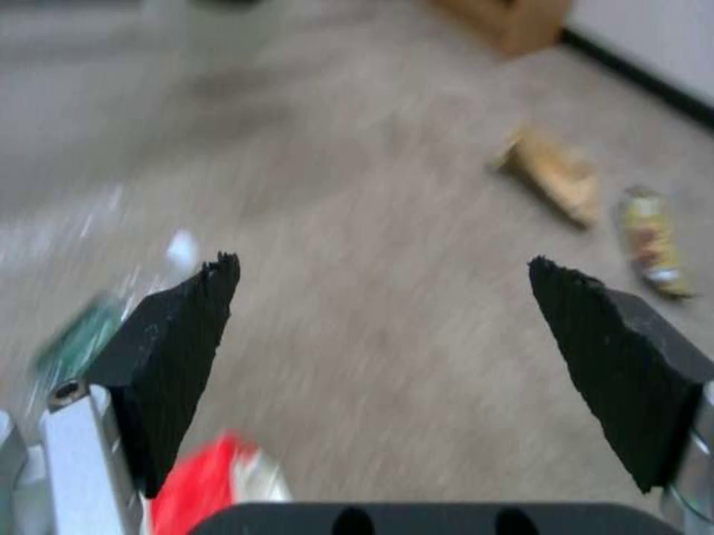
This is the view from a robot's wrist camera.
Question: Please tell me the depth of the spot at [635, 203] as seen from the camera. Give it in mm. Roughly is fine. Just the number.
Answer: 632

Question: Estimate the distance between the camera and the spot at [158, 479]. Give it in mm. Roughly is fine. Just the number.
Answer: 77

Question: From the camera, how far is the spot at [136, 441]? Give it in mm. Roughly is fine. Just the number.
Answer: 72

